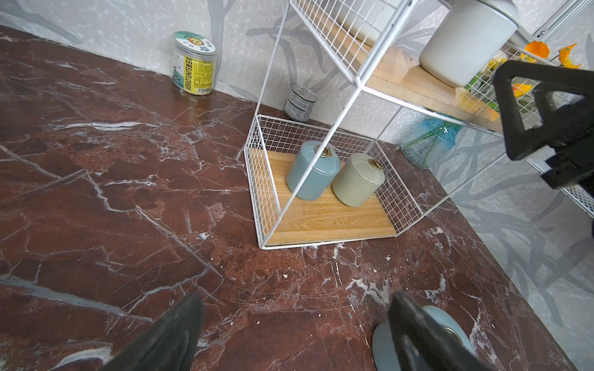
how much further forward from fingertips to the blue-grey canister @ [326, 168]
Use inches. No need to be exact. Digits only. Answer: 10
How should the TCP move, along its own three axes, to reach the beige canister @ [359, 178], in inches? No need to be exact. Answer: right 5, then down 3, then forward 11
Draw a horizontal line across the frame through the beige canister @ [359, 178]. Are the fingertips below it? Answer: yes
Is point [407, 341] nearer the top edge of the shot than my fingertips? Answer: no
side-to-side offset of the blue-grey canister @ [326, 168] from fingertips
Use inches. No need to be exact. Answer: right 2
